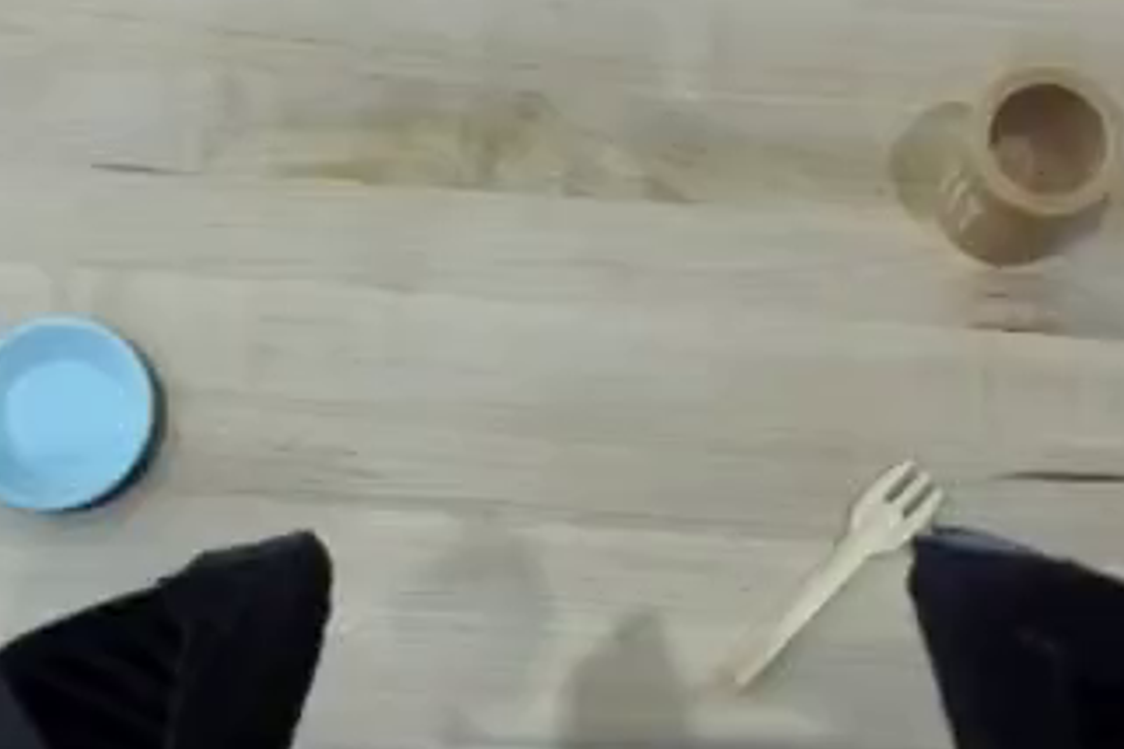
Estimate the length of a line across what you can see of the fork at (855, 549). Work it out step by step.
Real size ≈ 11.2 cm
Opposite edges: (730, 674), (931, 474)
Size in pixels = sqrt((931 - 730)^2 + (674 - 474)^2) = 284 px
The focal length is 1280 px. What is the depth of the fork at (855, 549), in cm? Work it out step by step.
Distance from the camera = focal length * real size / size in pixels = 1280 * 11.2 / 284 = 50.5 cm
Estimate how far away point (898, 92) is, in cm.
53.7
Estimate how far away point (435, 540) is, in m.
0.51
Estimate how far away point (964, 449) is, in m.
0.51
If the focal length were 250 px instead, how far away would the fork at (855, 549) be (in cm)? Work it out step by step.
Distance from the camera = focal length * real size / size in pixels = 250 * 11.2 / 284 = 9.9 cm
